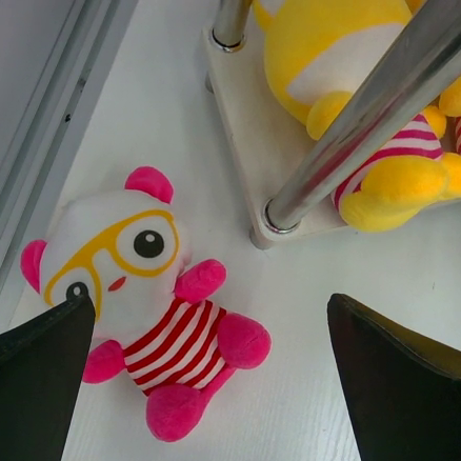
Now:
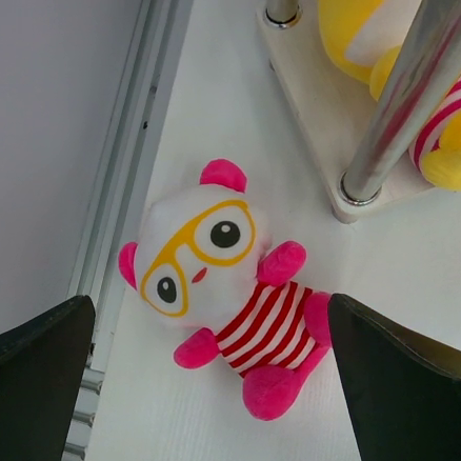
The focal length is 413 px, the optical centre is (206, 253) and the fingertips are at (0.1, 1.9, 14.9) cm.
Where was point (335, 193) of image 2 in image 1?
[259, 218]
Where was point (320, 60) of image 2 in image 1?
[259, 90]
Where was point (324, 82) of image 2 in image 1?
[260, 111]
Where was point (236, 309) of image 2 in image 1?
[150, 323]
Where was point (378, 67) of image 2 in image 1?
[317, 107]
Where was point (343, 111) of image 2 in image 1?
[274, 142]
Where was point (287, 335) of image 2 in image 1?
[199, 354]
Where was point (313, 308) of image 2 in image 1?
[227, 328]
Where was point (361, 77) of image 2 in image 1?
[297, 114]
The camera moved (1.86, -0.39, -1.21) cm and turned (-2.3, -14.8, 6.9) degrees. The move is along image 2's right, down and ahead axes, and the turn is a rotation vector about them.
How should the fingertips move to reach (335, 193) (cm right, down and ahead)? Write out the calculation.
Same point in image 1: (259, 218)
Lens distortion: small
With the camera's turn undone = (259, 218) rotated by (2.3, 14.8, -6.9) degrees = (368, 185)
Disparity in x = 368 - 335 = 33 px
Pixels from centre = 368 - 206 = 162 px
Depth = (focal length · move right - pixels from centre · move ahead) / disparity = (413 · 1.86 - 162 · (-1.21)) / 33 = (768.18 - (-196.02)) / 33 = 964.2 / 33 = 29.2 cm
Right of the camera = (x - centre x) · depth / focal length = (335 - 206) · 29.2 / 413 = 9.1 cm
Down from the camera = (y - centre y) · depth / focal length = (193 - 253) · 29.2 / 413 = -4.2 cm
Offset = (right, down, depth) - fingertips = (9.1, -4.2, 29.2) - (0.1, 1.9, 14.9) = (9.0, -6.1, 14.3) cm
Is that point where the fingertips would close? no
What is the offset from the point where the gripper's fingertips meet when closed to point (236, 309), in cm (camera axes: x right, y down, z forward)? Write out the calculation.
Same point in image 1: (150, 323)
Lens distortion: small
With the camera's turn undone = (150, 323) rotated by (2.3, 14.8, -6.9) degrees = (265, 306)
Disparity in x = 265 - 236 = 29 px
Pixels from centre = 265 - 206 = 59 px
Depth = (focal length · move right - pixels from centre · move ahead) / disparity = (413 · 1.86 - 59 · (-1.21)) / 29 = (768.18 - (-71.39)) / 29 = 839.57 / 29 = 29.0 cm
Right of the camera = (x - centre x) · depth / focal length = (236 - 206) · 29.0 / 413 = 2.1 cm
Down from the camera = (y - centre y) · depth / focal length = (309 - 253) · 29.0 / 413 = 3.9 cm
Offset = (right, down, depth) - fingertips = (2.1, 3.9, 29.0) - (0.1, 1.9, 14.9) = (2.0, 2.0, 14.1) cm
Is that point where the fingertips would close? no
